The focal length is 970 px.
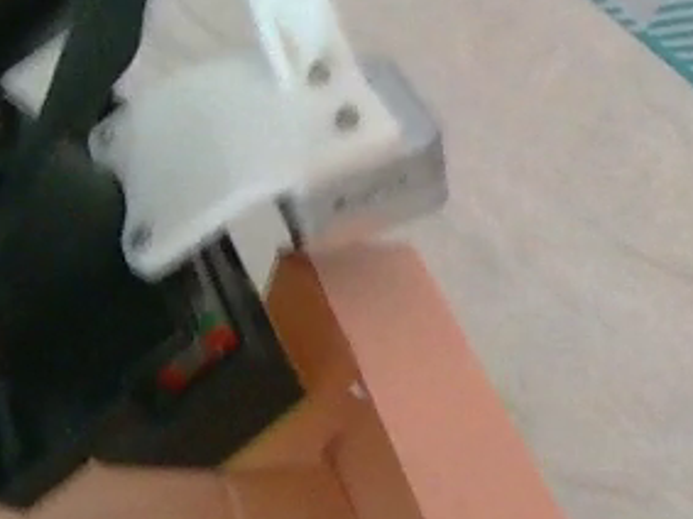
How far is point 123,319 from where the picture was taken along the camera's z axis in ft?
0.754

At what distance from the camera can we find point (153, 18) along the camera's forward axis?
482 millimetres

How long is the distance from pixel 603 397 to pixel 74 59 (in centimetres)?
28.4

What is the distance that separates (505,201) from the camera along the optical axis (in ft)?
1.502

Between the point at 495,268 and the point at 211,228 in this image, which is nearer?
the point at 211,228

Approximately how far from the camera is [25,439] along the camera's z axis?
22.2 centimetres

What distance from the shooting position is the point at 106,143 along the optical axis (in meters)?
0.237

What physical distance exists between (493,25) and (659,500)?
294 mm

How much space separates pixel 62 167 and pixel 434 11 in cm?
37.0

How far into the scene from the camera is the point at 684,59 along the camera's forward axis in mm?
601

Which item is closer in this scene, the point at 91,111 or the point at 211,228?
the point at 91,111

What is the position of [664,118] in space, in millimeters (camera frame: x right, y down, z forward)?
(181, -81, 530)

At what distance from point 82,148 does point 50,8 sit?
51 millimetres

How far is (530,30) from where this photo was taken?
553 millimetres

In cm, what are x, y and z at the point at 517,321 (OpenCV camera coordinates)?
(7.5, 2.7, 41.2)

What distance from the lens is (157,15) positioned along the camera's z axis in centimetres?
48.4

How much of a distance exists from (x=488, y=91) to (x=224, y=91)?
0.975 feet

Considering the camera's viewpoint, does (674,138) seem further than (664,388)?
Yes

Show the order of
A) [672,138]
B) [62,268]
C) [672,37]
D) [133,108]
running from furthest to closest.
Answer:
[672,37]
[672,138]
[133,108]
[62,268]

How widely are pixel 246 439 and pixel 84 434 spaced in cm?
5.4

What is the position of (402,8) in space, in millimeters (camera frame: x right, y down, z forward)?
(32, -139, 537)

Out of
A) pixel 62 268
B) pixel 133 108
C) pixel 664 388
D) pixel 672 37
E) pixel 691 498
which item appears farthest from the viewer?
pixel 672 37

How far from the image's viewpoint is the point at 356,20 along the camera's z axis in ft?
1.702
